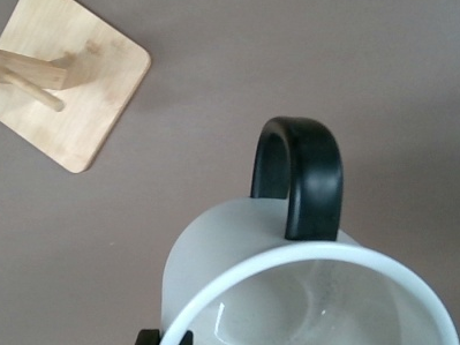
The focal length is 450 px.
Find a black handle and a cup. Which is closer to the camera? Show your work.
Black handle: at (296, 159), depth ≈ 13.8 cm
Cup: at (294, 309), depth ≈ 21.3 cm
Compare the depths: 13.8 < 21.3
Closer to the camera: black handle
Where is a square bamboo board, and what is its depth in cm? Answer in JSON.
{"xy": [51, 27], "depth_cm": 48.4}
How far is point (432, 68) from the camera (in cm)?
43.9
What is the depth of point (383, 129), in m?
0.457
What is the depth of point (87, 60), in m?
0.485
